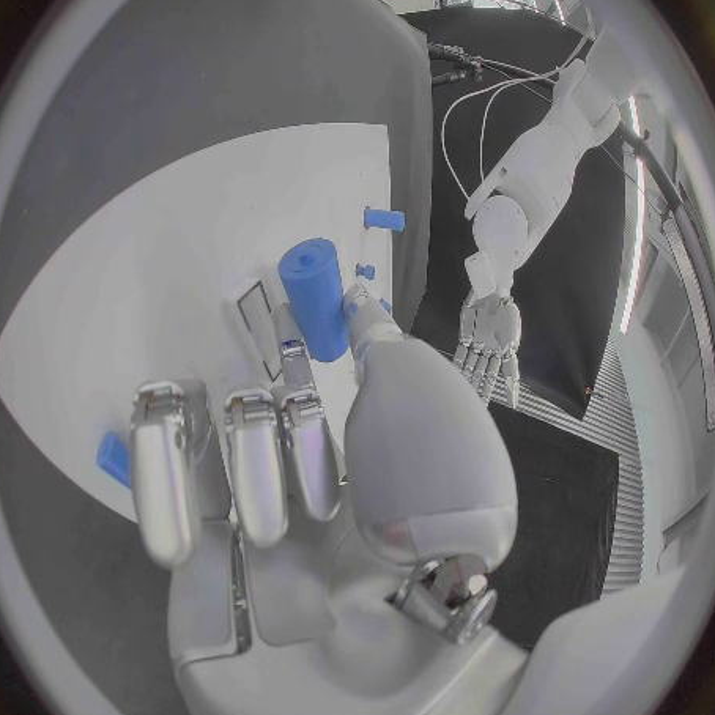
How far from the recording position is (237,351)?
0.12 m

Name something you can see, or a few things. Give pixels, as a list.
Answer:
- blue cylinder (314, 296)

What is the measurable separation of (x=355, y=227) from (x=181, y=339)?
185 millimetres

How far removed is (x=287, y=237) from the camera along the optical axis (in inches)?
5.38

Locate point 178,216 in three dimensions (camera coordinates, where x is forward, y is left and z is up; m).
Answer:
(0.071, 0.085, 0.054)

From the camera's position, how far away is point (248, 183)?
0.326 ft

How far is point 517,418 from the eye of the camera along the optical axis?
0.83 meters

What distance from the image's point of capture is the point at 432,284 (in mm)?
828

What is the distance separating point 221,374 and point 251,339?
1.02 inches

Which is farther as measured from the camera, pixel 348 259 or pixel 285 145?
pixel 348 259

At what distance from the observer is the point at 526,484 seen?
0.69m

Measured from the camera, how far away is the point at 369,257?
10.01 inches

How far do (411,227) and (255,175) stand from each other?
41.1cm

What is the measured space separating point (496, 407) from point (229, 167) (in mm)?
1129

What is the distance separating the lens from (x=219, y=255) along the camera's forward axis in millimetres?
96

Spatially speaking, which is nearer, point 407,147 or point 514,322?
point 514,322

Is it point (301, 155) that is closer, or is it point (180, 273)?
point (180, 273)

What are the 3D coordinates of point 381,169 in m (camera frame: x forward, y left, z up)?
(0.241, -0.034, 0.201)
